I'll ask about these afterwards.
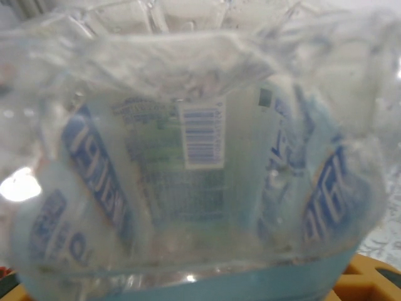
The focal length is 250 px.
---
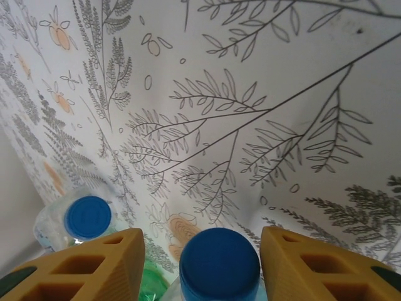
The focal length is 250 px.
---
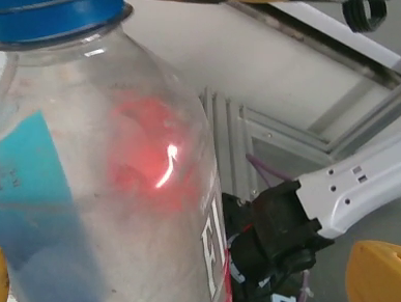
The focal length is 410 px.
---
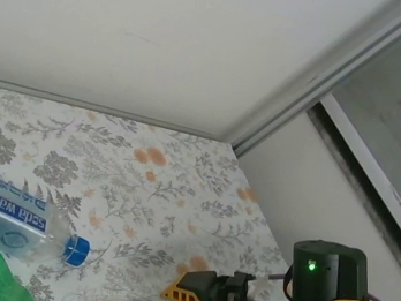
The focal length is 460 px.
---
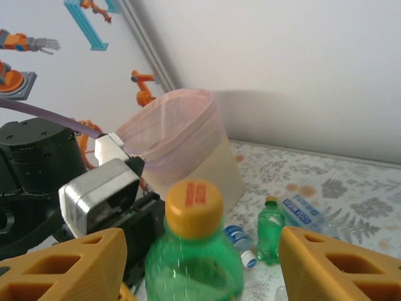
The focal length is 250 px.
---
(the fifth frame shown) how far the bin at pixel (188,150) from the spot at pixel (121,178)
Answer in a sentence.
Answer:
They're about 36.1 cm apart.
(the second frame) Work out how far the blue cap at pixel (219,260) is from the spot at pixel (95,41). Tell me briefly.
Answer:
Around 10.7 cm.
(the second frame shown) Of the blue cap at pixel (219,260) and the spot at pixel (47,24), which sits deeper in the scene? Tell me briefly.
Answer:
The spot at pixel (47,24).
